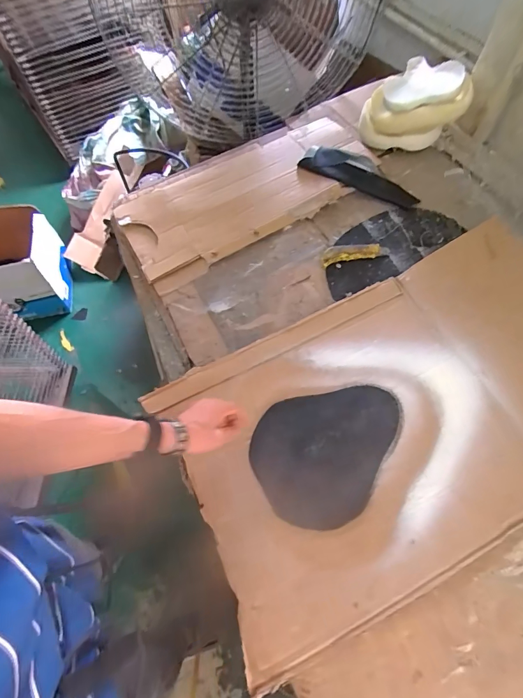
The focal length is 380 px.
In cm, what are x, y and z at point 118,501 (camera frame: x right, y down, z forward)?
(-51.6, 55.1, 135.6)

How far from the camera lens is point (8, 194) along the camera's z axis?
2.316 m

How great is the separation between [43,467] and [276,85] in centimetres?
113.9

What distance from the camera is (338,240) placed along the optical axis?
835 millimetres

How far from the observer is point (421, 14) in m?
1.259

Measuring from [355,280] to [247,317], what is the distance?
0.241m

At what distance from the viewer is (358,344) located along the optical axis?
72.4cm

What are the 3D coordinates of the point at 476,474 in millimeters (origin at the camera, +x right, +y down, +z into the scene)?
(350, 204, 612)

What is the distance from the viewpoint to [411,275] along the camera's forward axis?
779mm

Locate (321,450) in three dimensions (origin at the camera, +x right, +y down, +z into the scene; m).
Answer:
(0.102, 0.174, 0.643)

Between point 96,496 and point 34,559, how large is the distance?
1028mm

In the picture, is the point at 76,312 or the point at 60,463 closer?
the point at 60,463

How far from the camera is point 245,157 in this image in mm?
952

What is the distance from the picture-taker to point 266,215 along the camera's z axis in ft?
2.788

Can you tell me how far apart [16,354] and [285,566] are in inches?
46.28

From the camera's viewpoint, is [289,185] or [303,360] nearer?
[303,360]

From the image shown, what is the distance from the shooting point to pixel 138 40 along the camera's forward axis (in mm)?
1615

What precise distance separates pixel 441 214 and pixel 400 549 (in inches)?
27.60

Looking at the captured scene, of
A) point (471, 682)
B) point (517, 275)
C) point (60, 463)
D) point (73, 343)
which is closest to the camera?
point (60, 463)

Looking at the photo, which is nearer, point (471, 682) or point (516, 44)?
point (471, 682)

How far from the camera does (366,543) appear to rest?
57.0 cm

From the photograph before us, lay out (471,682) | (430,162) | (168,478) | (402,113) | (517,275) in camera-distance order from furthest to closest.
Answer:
(168,478) → (430,162) → (402,113) → (517,275) → (471,682)

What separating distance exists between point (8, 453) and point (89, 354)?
1375 mm
